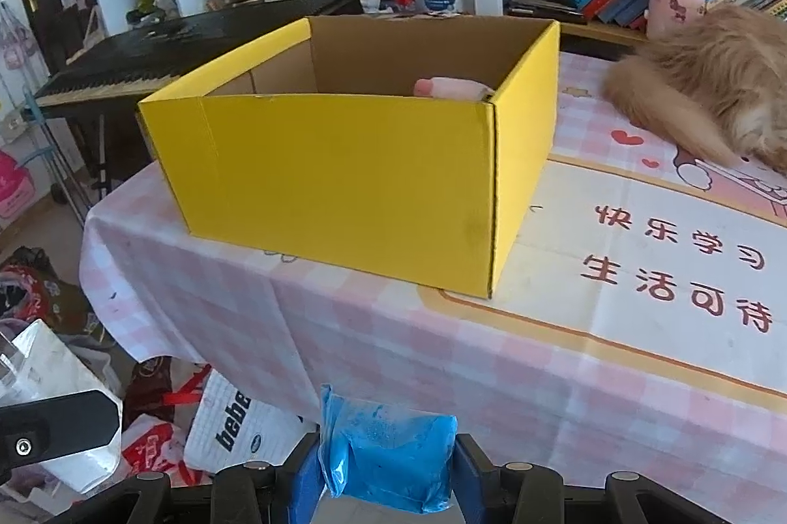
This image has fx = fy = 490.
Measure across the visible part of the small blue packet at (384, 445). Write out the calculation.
True size ≈ 2.8 cm
Edge pixels: (373, 502), (393, 406)
Apparent size = sqrt((393 - 373)^2 + (502 - 406)^2) = 98 px
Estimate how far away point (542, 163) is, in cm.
34.6
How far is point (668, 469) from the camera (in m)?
0.233
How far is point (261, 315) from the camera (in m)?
0.353
